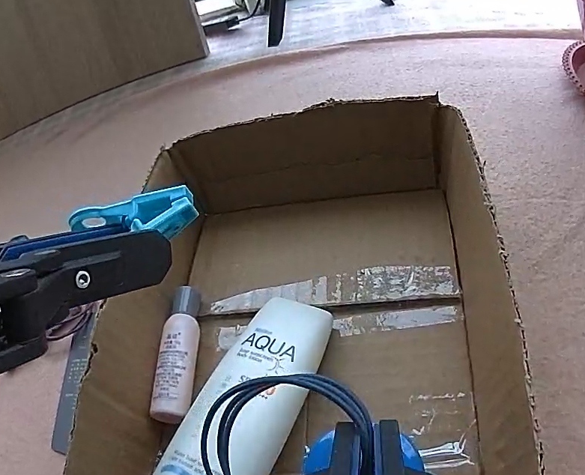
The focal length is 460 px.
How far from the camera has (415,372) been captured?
0.654 feet

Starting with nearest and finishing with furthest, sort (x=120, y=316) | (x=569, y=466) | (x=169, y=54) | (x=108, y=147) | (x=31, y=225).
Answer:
(x=569, y=466) < (x=120, y=316) < (x=31, y=225) < (x=108, y=147) < (x=169, y=54)

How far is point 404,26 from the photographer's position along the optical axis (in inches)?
17.07

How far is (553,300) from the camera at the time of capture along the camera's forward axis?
20.6 centimetres

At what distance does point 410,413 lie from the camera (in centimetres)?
18.8

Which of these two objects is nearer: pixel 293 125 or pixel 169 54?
pixel 293 125

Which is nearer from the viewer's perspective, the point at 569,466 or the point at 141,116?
the point at 569,466

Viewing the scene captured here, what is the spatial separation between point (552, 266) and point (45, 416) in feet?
1.027

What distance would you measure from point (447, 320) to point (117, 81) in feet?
1.562

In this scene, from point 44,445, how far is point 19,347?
0.210 meters

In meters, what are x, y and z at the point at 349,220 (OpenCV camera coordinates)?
(0.033, -0.010, 0.267)

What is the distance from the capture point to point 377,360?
209 millimetres

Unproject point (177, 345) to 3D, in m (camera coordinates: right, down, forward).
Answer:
(-0.059, 0.052, 0.222)

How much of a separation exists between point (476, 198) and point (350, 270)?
0.263 ft

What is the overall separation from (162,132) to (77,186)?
0.301ft

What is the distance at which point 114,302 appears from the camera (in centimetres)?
20.4

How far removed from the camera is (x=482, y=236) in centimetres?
18.2

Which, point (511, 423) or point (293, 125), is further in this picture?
point (293, 125)

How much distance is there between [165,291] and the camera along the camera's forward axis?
246 mm

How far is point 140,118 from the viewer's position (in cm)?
43.4

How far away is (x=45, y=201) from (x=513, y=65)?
1.429 feet

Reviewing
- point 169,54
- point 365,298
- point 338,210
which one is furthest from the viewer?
point 169,54

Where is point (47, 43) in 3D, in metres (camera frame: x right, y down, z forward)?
(-0.304, -0.246, 0.475)
